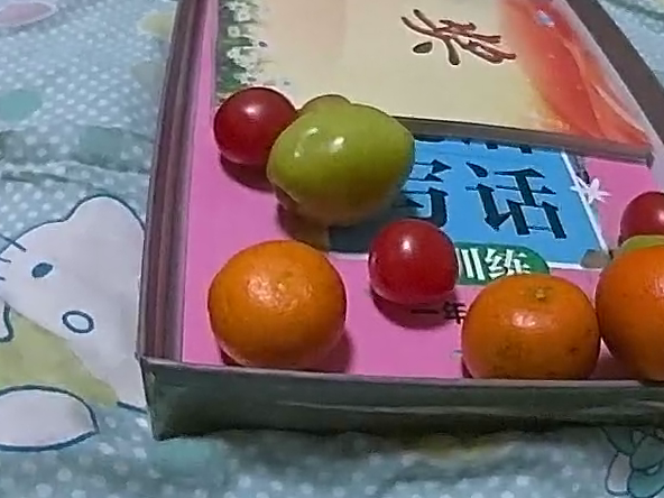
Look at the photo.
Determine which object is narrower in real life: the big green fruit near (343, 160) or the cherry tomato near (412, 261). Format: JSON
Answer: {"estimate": "cherry tomato"}
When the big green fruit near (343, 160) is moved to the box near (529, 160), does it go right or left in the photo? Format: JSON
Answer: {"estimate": "right"}
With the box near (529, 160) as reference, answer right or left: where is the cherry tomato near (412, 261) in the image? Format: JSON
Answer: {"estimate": "left"}
